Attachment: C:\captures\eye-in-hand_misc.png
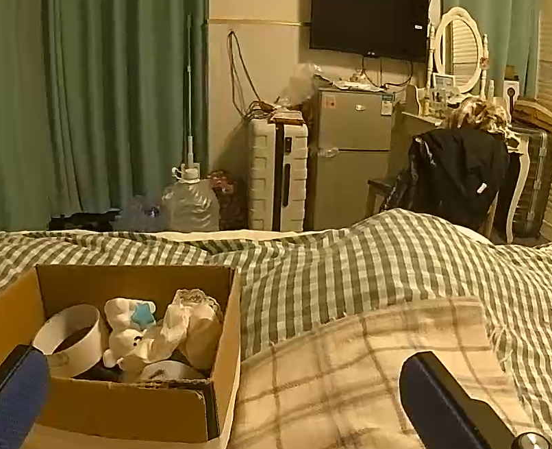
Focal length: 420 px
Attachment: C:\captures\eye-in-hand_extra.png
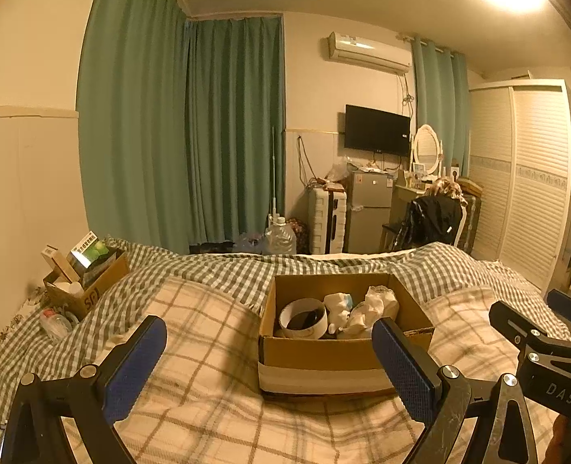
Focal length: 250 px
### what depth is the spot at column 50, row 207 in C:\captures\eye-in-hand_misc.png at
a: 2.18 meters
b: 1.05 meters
a

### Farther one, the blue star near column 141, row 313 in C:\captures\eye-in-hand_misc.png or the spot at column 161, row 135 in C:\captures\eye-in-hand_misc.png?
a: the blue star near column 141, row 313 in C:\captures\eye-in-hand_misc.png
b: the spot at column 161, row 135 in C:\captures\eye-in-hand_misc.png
b

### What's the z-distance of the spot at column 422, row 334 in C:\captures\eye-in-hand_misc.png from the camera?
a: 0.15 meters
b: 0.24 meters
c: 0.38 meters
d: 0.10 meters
c

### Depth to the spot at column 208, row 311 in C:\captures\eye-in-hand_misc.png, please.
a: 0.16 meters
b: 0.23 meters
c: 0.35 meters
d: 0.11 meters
c

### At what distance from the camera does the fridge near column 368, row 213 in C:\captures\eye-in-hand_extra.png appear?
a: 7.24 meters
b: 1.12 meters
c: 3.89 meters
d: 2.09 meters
d

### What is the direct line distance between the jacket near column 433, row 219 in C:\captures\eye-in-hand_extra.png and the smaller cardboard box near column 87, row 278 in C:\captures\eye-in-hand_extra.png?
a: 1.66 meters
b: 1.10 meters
a

